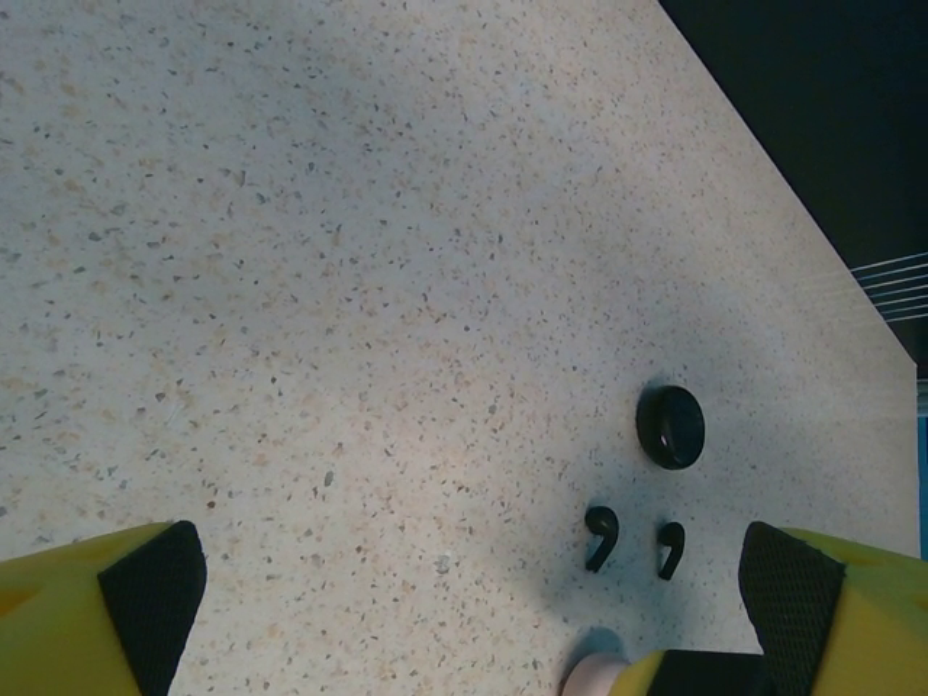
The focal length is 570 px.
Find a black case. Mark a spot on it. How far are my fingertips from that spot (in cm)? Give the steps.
Where the fingertips would meet: at (471, 554), depth ≈ 9.3 cm
Black case: at (670, 427), depth ≈ 31.8 cm
Forward = object depth − fingertip depth = 31.8 − 9.3 = 22.5 cm
Right of the fingertips ≈ 11.5 cm
Down from the fingertips ≈ 1.1 cm
Total distance = √(forward² + right² + down²) = √(22.5² + 11.5² + 1.1²) = 25.3 cm
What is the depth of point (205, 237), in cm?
19.2
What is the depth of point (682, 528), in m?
0.327
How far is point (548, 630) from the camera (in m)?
0.266
